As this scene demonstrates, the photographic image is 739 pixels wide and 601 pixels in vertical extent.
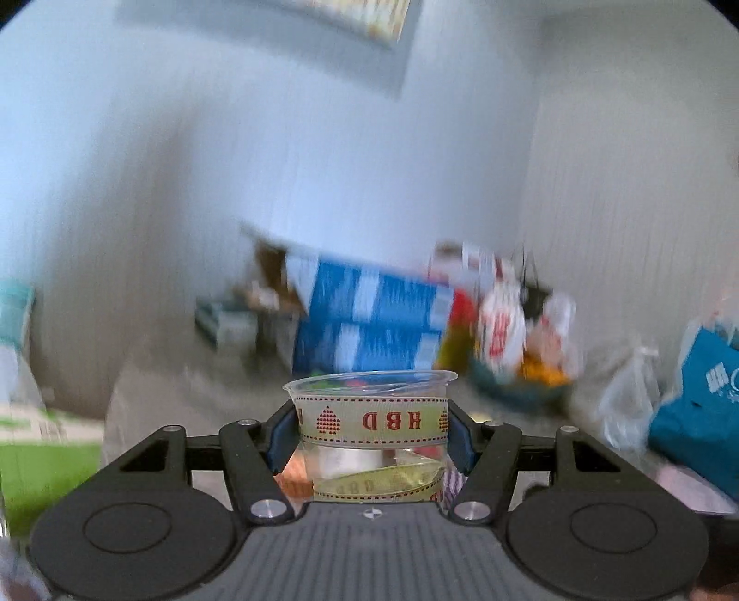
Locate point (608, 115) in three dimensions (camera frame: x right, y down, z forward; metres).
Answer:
(0.825, -0.735, 0.801)

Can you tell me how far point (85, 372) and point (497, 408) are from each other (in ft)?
2.862

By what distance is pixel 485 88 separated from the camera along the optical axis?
0.903 metres

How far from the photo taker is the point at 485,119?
93.9cm

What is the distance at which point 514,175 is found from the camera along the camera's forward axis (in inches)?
42.14

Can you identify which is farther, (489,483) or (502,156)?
(502,156)

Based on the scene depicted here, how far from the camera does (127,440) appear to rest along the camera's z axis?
26.9 cm

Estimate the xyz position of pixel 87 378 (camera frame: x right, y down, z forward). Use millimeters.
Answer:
(-626, 111, 568)

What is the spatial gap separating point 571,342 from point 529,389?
13.5cm

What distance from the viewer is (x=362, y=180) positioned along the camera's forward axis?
798mm

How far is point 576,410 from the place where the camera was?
1.901 ft

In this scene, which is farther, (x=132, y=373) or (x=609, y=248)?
(x=609, y=248)

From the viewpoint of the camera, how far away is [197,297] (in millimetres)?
672

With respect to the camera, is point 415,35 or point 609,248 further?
point 609,248

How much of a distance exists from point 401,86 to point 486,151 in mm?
374

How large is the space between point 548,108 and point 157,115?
1.293 metres

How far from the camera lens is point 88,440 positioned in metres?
0.325

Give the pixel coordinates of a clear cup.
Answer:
(372,416)
